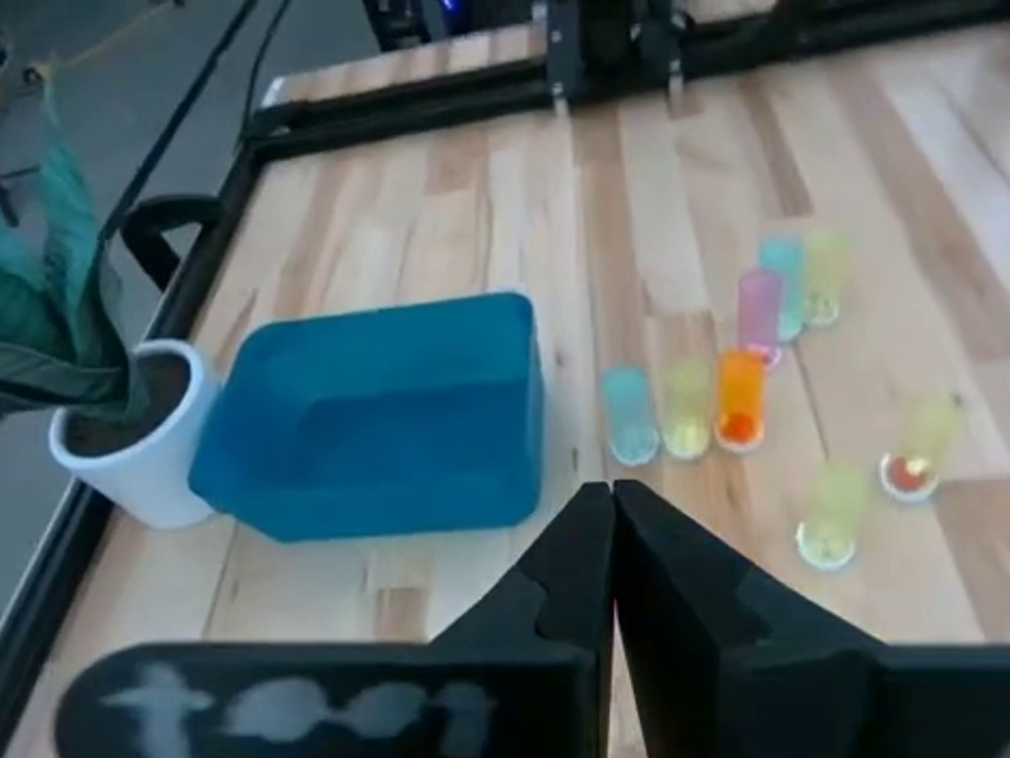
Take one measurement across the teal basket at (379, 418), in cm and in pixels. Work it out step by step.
Real span ≈ 13.3 cm
Edges: (356, 313), (373, 535)
Span in pixels = √((373 − 356)² + (535 − 313)²) = 223 px
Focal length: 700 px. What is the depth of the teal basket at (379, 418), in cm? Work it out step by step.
Depth = focal length × real span ÷ span in pixels = 700 × 13.3 ÷ 223 = 41.7 cm
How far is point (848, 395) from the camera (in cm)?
39.5
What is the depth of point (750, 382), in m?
0.35
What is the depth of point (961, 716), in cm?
3.6
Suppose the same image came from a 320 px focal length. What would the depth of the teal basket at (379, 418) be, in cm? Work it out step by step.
Depth = focal length × real span ÷ span in pixels = 320 × 13.3 ÷ 223 = 19.1 cm
